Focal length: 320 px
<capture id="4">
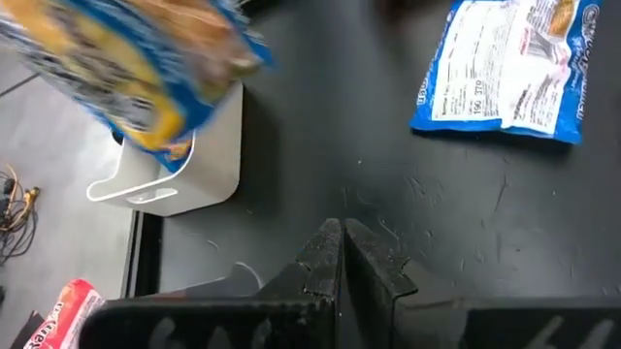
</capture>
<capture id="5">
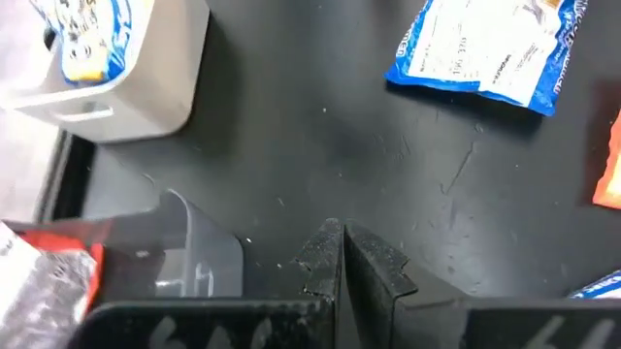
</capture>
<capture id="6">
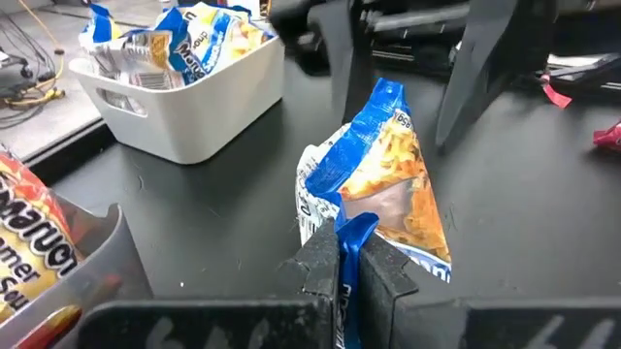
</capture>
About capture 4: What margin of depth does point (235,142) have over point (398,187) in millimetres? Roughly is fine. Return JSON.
{"answer_mm": 81}

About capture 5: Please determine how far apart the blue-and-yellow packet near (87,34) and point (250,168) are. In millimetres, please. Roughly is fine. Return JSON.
{"answer_mm": 204}

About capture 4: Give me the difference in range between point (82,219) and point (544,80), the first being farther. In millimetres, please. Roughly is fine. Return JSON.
{"answer_mm": 1662}

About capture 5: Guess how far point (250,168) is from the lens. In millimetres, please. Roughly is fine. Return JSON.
{"answer_mm": 269}

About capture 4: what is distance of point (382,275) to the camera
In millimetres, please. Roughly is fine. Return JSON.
{"answer_mm": 66}

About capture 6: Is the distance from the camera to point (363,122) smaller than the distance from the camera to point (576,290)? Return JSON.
{"answer": true}

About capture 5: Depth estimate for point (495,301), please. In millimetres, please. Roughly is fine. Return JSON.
{"answer_mm": 35}

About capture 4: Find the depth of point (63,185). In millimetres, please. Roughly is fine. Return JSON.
{"answer_mm": 2132}

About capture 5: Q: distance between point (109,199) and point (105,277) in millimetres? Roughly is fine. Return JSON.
{"answer_mm": 76}

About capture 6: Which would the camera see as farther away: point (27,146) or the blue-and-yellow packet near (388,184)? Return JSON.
{"answer": "point (27,146)"}

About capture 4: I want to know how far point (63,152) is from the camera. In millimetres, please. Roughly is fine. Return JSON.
{"answer_mm": 2307}

